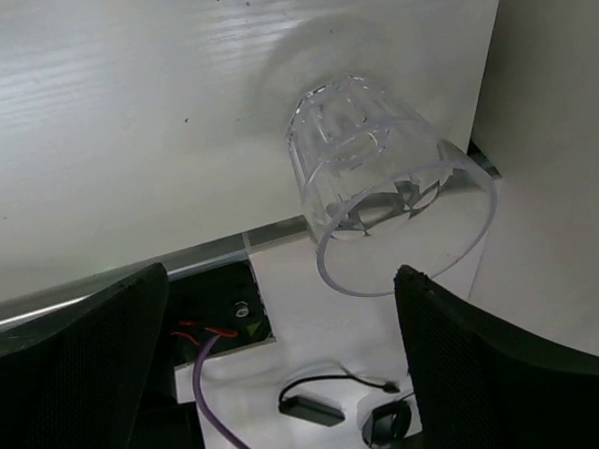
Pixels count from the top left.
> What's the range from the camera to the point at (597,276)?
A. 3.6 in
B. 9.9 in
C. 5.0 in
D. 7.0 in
B
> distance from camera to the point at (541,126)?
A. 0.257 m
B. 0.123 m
A
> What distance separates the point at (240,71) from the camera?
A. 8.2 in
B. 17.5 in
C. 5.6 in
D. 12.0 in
A
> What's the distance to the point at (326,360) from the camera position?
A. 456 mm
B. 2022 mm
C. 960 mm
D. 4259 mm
A
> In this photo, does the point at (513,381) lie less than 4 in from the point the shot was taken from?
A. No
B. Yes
B
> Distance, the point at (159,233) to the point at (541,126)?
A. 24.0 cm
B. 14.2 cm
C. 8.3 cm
A
